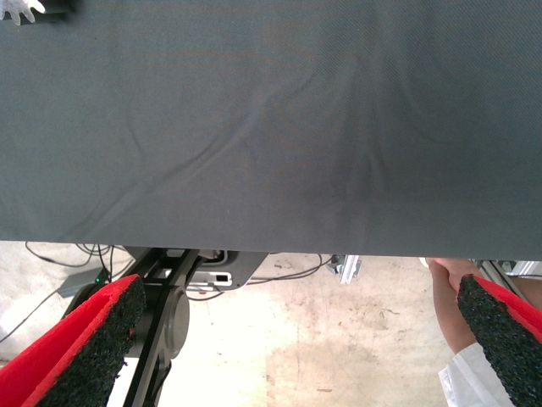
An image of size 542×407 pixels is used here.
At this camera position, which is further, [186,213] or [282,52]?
[186,213]

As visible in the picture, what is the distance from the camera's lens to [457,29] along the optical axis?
0.592ft

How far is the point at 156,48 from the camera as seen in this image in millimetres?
191

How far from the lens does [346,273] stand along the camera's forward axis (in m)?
1.311

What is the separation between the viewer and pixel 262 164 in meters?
0.230

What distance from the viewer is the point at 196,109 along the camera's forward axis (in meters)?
0.211

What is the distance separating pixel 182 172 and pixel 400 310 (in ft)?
5.593

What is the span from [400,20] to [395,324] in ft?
5.950

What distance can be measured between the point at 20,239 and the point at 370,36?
1.009ft

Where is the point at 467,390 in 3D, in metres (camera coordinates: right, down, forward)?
(0.472, 0.438, 0.782)

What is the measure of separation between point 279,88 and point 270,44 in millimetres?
25

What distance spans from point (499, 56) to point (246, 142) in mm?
160

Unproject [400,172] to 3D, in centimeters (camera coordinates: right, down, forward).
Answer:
(9.0, -2.6, 22.9)

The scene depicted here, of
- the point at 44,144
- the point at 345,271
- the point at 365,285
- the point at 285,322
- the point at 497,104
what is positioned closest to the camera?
the point at 497,104

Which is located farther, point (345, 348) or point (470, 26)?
point (345, 348)

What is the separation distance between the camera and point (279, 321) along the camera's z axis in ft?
5.752

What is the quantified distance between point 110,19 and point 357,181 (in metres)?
0.184

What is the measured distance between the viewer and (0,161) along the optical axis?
235mm

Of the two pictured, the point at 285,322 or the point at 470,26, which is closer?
the point at 470,26

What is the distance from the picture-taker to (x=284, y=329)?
1788 mm

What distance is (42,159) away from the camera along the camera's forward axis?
23.3 centimetres

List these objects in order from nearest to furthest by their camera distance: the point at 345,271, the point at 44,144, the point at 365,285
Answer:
the point at 44,144, the point at 345,271, the point at 365,285

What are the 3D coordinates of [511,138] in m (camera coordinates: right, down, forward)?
(0.157, -0.047, 0.213)
